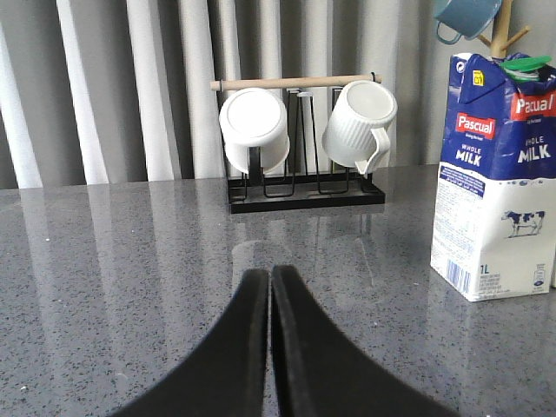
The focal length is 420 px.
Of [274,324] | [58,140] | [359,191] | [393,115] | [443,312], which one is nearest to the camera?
[274,324]

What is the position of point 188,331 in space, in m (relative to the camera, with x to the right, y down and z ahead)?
(-0.072, 0.113, 0.340)

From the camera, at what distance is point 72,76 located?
0.698 meters

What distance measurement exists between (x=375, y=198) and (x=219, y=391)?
0.571 m

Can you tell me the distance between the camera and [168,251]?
48.3 centimetres

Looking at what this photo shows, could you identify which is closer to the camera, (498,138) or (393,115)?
(498,138)

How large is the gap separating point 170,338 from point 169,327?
1.5 cm

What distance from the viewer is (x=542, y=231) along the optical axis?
0.349 metres

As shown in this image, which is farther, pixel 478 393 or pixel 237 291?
pixel 478 393

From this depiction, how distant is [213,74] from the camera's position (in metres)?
0.726

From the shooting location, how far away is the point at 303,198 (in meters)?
0.636

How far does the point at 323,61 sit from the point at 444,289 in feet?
1.555

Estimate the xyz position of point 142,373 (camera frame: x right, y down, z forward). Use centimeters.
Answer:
(-9.5, 12.8, 29.8)

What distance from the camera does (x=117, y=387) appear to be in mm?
286

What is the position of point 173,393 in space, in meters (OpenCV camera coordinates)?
(-0.015, 0.030, 0.063)

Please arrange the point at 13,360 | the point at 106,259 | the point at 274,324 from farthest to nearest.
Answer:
the point at 106,259 → the point at 13,360 → the point at 274,324

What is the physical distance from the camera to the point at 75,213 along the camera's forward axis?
0.616m

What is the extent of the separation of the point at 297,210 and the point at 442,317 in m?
0.279

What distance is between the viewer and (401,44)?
31.28 inches

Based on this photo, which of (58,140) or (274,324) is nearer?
(274,324)

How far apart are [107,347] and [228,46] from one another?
523 millimetres

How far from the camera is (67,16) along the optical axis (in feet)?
2.185
